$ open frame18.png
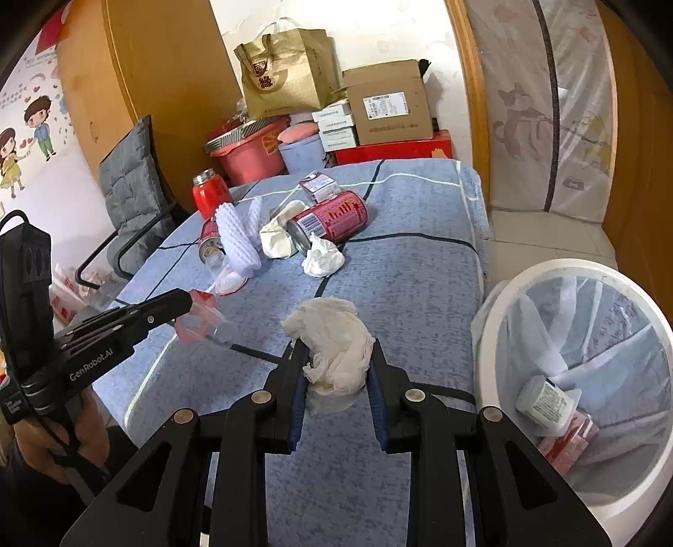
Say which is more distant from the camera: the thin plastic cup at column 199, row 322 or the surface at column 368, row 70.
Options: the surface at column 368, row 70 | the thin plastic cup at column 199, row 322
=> the surface at column 368, row 70
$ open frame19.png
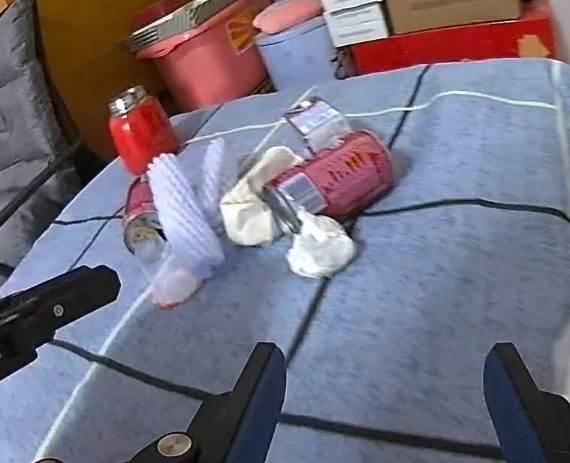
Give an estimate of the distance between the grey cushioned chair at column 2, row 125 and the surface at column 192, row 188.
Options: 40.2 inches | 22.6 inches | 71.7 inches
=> 22.6 inches
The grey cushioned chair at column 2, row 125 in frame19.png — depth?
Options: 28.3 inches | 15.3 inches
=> 28.3 inches
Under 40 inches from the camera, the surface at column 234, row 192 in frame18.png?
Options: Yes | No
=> Yes
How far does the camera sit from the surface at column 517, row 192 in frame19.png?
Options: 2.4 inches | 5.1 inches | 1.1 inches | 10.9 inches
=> 10.9 inches
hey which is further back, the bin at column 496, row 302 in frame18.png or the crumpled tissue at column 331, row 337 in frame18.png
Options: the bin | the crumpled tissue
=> the bin
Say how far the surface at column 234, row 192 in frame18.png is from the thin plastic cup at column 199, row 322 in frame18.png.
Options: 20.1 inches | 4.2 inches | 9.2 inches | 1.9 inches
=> 20.1 inches
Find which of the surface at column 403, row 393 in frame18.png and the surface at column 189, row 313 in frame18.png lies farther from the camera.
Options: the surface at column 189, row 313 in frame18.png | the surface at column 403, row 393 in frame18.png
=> the surface at column 189, row 313 in frame18.png
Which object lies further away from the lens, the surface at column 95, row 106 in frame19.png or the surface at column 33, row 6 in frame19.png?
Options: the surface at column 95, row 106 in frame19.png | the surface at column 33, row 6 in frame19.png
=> the surface at column 95, row 106 in frame19.png
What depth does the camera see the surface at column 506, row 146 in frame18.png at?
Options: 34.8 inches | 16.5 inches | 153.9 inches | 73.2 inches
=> 34.8 inches
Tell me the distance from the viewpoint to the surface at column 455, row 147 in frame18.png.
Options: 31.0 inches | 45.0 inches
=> 31.0 inches
